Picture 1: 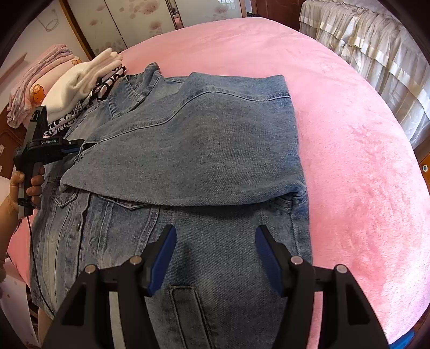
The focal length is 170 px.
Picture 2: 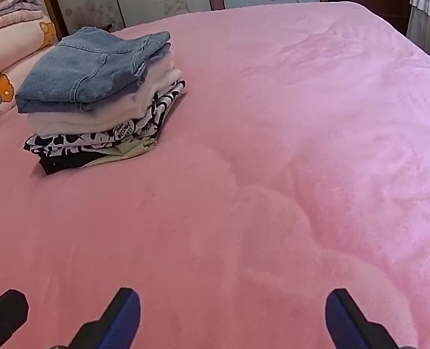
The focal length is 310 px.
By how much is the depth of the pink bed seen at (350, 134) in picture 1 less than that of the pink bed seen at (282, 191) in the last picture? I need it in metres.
0.267 m.
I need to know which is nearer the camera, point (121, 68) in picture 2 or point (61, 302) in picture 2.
Point (61, 302) in picture 2.
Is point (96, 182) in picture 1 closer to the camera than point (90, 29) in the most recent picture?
Yes.
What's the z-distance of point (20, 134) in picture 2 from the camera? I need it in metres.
Approximately 0.810 m.
